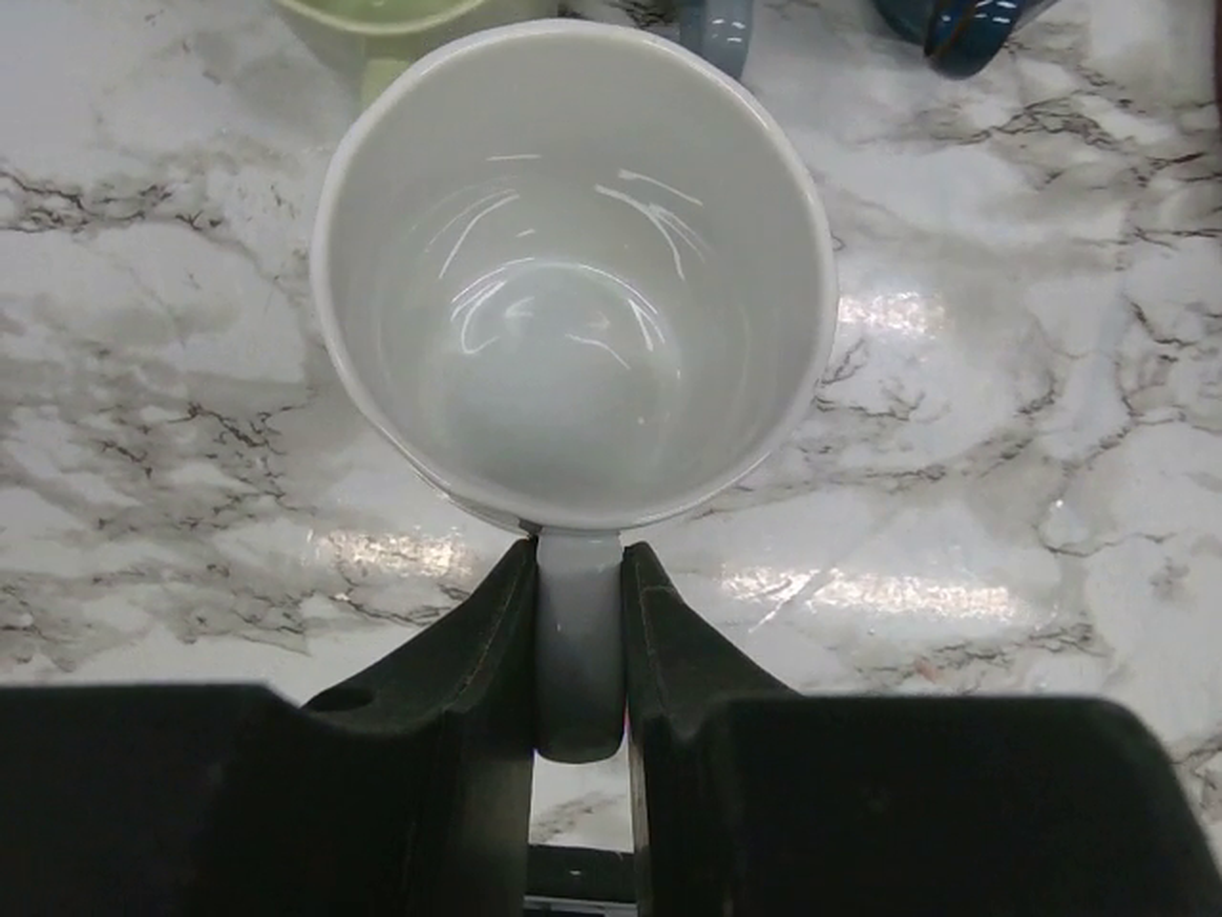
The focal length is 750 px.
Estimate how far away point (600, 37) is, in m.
0.122
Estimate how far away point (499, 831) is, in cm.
8.8
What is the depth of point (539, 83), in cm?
12.7
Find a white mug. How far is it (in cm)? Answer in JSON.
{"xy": [575, 272], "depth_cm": 15.9}
